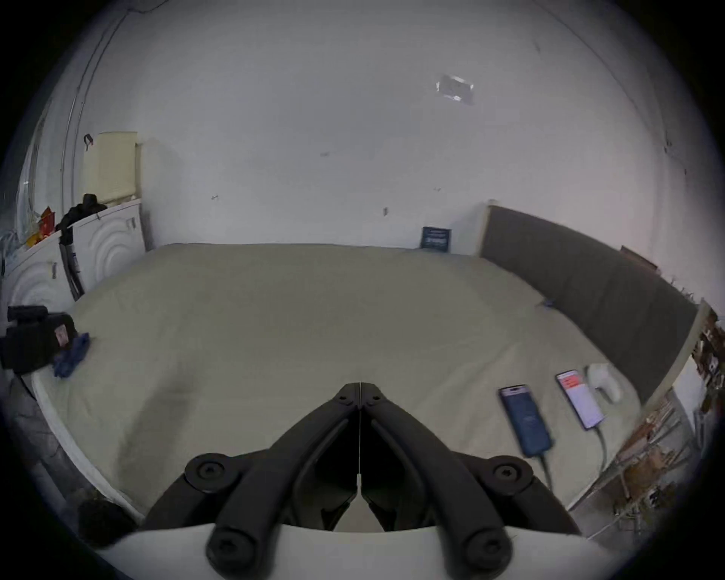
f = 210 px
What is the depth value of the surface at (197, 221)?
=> The surface at (197, 221) sits 102.3 centimeters from the camera.
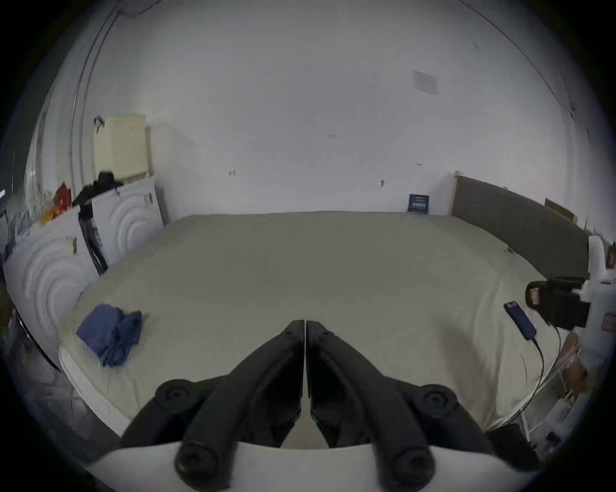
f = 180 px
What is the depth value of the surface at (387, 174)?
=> The surface at (387, 174) sits 107.4 centimeters from the camera.
